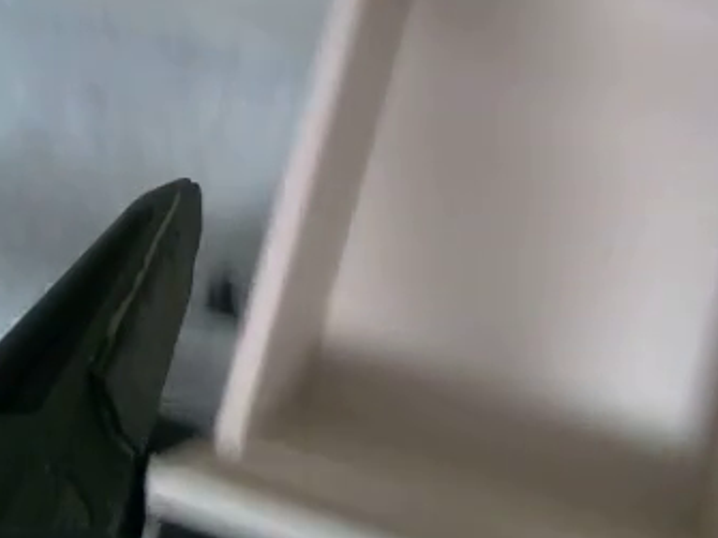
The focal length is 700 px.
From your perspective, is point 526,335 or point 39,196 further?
point 39,196

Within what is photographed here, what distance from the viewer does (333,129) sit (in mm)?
490

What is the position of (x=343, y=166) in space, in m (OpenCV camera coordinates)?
(-0.011, -0.079, 0.538)

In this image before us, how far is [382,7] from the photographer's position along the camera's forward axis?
0.49 m

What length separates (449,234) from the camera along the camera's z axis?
0.60 meters

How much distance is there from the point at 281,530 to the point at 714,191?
0.42 metres

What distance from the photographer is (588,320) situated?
0.57 m

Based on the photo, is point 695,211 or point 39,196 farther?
point 39,196

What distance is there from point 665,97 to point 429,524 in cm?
37.8

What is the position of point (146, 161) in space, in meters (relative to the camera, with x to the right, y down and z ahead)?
(-0.308, -0.157, 1.049)

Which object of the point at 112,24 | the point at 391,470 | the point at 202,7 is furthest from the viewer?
the point at 112,24

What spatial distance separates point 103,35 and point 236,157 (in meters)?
0.28

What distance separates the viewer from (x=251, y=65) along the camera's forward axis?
3.277ft

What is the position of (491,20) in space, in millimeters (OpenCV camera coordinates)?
(108, -203, 558)

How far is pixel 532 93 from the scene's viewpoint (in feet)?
1.91

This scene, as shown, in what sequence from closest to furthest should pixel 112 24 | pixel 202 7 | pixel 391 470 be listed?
1. pixel 391 470
2. pixel 202 7
3. pixel 112 24

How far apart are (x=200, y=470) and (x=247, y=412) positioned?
0.167 feet

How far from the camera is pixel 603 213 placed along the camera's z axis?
0.57 meters

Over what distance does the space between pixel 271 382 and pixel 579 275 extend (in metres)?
0.27

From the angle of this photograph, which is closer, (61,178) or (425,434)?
(425,434)

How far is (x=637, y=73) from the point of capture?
0.55m

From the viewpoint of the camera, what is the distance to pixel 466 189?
23.57 inches

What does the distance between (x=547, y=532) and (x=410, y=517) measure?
0.10 m
